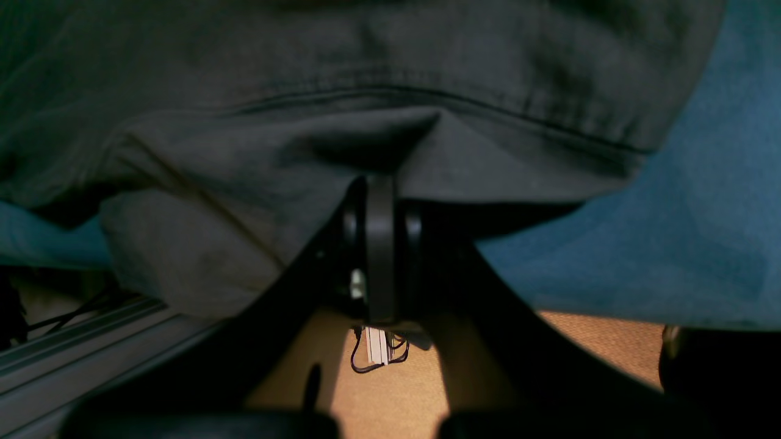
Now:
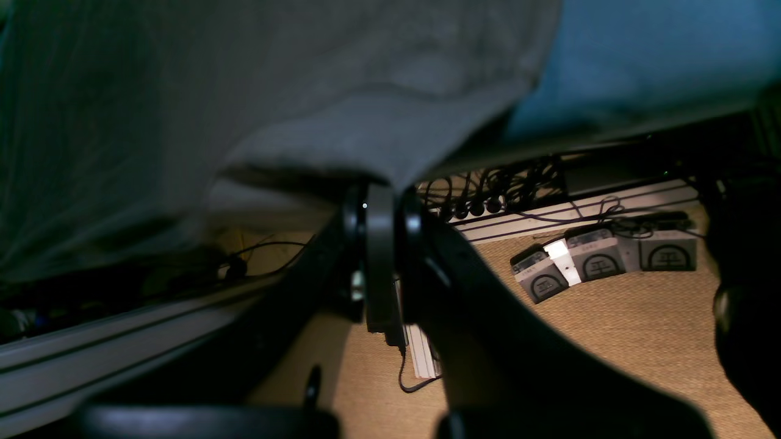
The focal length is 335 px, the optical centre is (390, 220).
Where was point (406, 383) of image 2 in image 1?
[358, 363]
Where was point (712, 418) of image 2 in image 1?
hidden
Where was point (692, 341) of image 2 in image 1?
[636, 358]
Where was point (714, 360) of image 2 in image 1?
[652, 378]
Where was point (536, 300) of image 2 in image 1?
hidden
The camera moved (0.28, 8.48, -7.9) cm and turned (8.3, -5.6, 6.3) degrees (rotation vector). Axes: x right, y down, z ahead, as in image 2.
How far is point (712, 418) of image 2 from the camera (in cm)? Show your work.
In image 1: hidden, so can't triangulate
Depth by eye ≈ 71.7 cm
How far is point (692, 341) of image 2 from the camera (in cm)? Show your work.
In image 1: (636, 358)
Lens distortion: small
With the camera's turn undone = (636, 358) rotated by (-8.3, 5.6, -6.3) degrees = (731, 399)
Shift in y = 399 - 341 = 58 px
Pixels from centre = 399 - 220 = 179 px
Depth = (focal length × move down - pixels from centre × move ahead) / shift = (335 × 8.48 - 179 × (-7.9)) / 58 = (2840.8 - (-1414.1)) / 58 = 4254.9 / 58 = 73.4 cm
